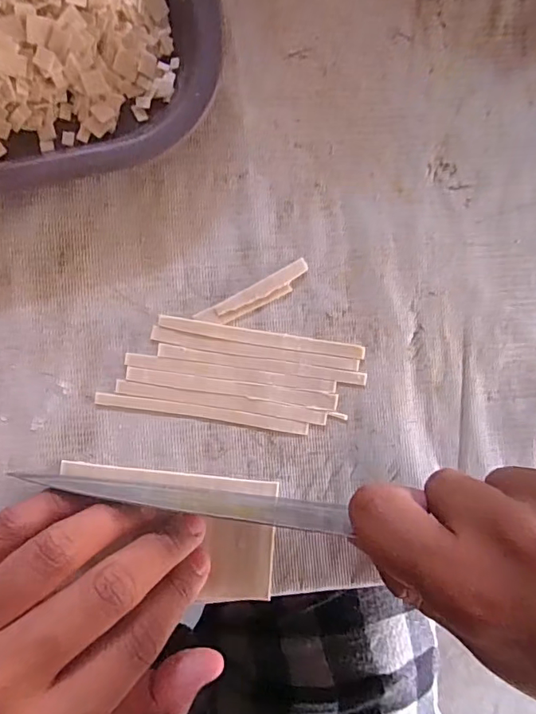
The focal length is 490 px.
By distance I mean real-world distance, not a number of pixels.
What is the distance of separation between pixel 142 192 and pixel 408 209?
0.128 meters

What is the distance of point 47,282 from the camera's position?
0.707 ft

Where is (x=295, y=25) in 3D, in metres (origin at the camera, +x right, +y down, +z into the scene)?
(0.013, -0.160, 0.244)

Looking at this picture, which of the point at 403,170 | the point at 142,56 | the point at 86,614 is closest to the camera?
the point at 86,614

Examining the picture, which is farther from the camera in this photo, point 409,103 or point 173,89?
point 409,103

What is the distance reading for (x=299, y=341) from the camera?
23.3 centimetres

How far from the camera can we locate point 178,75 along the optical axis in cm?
22.4

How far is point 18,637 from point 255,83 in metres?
0.251

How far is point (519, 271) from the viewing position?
0.255 meters

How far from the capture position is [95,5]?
0.203 metres

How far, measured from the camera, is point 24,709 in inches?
5.89

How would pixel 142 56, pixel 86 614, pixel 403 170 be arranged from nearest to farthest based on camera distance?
1. pixel 86 614
2. pixel 142 56
3. pixel 403 170

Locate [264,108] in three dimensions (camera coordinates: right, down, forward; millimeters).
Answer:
(-2, -118, 238)

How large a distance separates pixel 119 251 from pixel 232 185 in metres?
0.061

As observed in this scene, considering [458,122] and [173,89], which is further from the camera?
[458,122]

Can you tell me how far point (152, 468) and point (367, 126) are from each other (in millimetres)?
194

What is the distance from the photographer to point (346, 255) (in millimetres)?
240

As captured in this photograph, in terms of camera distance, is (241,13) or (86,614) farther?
(241,13)

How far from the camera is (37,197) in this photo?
217mm

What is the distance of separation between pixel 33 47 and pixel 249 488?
21.2cm

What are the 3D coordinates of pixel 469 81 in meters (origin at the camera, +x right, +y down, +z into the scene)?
(0.099, -0.136, 0.255)

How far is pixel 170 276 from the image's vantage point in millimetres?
226

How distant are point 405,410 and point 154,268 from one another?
5.39 inches
